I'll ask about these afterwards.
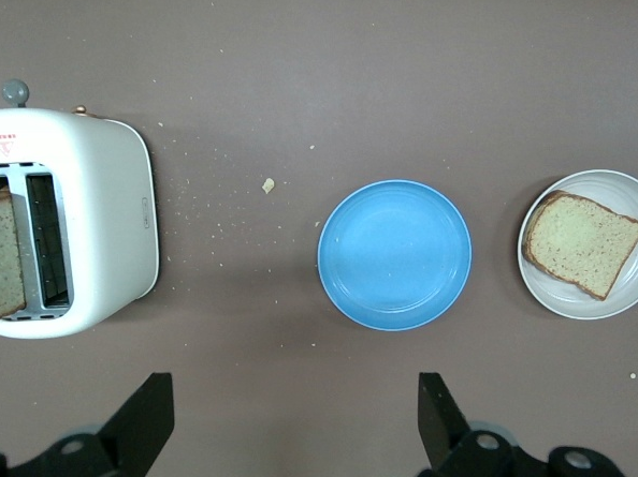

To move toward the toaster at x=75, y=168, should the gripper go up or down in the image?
up
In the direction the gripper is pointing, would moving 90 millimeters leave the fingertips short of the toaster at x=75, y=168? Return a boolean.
true
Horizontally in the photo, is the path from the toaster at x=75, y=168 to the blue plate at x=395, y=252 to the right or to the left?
right
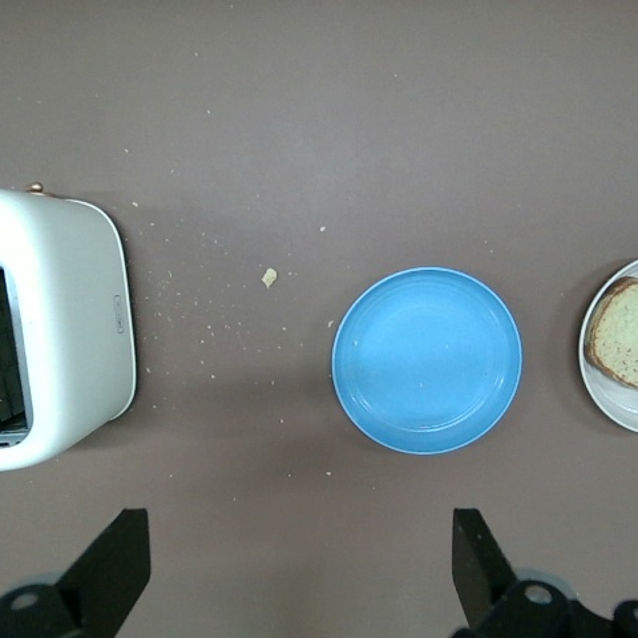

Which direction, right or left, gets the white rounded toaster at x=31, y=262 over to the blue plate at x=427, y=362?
right
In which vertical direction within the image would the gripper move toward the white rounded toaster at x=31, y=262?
up
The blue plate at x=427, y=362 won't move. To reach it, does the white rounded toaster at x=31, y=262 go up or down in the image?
down
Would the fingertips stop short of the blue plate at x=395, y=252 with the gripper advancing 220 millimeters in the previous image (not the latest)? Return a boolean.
true
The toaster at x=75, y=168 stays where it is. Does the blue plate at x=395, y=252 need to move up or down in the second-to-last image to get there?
up
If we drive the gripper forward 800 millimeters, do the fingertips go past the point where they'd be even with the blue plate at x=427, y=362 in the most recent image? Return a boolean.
true
